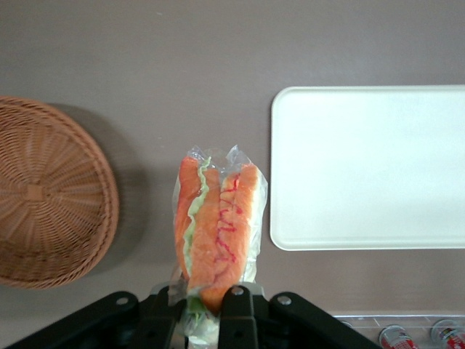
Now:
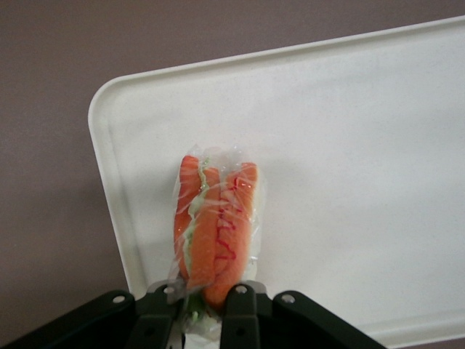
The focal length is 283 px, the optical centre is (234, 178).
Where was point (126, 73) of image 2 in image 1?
[293, 83]
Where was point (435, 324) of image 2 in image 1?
[420, 241]
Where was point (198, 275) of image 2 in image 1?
moved
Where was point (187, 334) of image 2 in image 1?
moved
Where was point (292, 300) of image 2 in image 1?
on the gripper
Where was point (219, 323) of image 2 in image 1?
moved
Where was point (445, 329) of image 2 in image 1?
[424, 244]
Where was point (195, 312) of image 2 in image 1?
moved
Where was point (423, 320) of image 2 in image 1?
[414, 238]
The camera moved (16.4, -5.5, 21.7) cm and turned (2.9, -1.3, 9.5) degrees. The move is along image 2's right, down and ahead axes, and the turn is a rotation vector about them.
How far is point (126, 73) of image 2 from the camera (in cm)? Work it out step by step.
In image 1: (293, 83)
Lens distortion: small
Corrected for the turn = (293, 83) rotated by (-2.9, 1.3, -9.5) degrees = (284, 89)
Shift in x = 284 - 126 = 158 px
Pixels from centre = 284 - 234 = 50 px
Depth = (focal length * move right - pixels from centre * move ahead) / shift = (283 * 16.4 - 50 * 21.7) / 158 = (4641.2 - 1085) / 158 = 3556.2 / 158 = 22.5 cm
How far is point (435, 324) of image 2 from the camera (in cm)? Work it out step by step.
In image 1: (420, 241)
Lens distortion: small
Corrected for the turn = (420, 241) rotated by (-2.9, 1.3, -9.5) degrees = (441, 224)
Shift in y = 224 - 324 = -100 px
Pixels from centre = 224 - 178 = 46 px
Depth = (focal length * move down - pixels from centre * move ahead) / shift = (283 * (-5.5) - 46 * 21.7) / (-100) = (-1556.5 - 998.2) / (-100) = -2554.7 / (-100) = 25.5 cm
